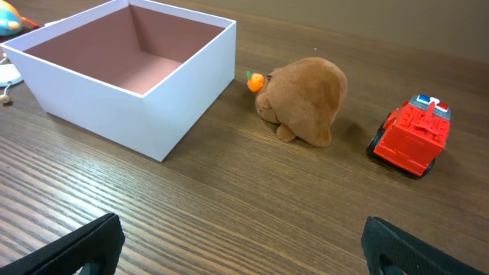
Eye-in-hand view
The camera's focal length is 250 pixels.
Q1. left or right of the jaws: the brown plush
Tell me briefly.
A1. Relative to the end effector, the brown plush falls on the right.

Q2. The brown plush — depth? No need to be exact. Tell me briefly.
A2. The distance from the camera to the brown plush is 27 cm.

